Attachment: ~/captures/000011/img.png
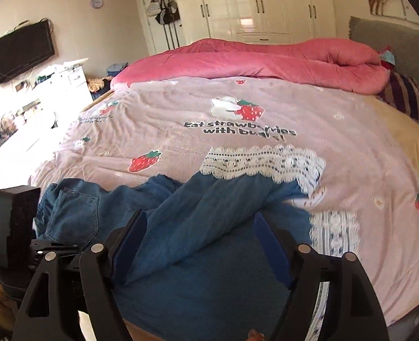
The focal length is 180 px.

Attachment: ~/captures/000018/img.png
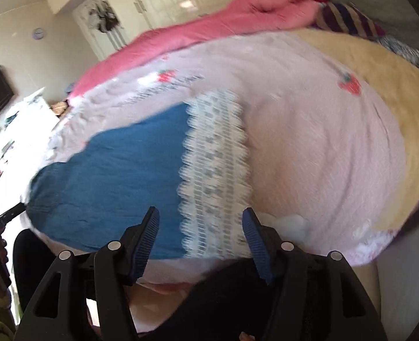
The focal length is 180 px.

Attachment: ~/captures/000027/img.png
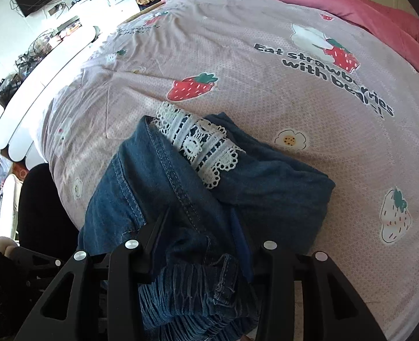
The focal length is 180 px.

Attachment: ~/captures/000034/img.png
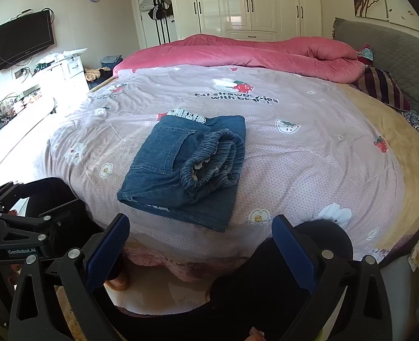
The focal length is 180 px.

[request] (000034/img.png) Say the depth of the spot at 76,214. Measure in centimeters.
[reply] 12.9 centimeters.
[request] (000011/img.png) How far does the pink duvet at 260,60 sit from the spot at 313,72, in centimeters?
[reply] 22.8 centimeters.
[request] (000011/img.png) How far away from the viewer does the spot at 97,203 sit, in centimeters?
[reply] 24.0 centimeters.
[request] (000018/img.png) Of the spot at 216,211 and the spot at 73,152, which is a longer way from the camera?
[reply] The spot at 73,152.
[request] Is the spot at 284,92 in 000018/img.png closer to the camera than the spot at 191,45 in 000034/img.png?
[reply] Yes.
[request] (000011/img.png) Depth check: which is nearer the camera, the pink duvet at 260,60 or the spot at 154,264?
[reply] The spot at 154,264.
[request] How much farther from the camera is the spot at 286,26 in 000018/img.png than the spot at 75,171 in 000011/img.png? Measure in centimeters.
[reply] 21.7 centimeters.
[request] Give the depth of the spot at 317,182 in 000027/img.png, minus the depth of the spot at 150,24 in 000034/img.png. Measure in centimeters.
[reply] -239.6 centimeters.
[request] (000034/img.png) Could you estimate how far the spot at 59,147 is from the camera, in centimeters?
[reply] 39.2 centimeters.
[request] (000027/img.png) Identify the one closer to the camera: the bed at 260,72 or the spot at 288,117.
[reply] The spot at 288,117.
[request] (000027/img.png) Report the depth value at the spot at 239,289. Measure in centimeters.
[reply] 8.1 centimeters.
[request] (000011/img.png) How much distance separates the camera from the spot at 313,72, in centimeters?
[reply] 56.2 centimeters.
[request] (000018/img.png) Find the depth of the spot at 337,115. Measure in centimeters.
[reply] 17.0 centimeters.
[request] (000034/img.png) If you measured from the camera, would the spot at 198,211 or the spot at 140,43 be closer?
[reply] The spot at 198,211.
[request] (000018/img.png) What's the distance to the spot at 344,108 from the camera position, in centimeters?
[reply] 17.0 centimeters.
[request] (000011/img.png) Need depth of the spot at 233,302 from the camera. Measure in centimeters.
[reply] 13.8 centimeters.
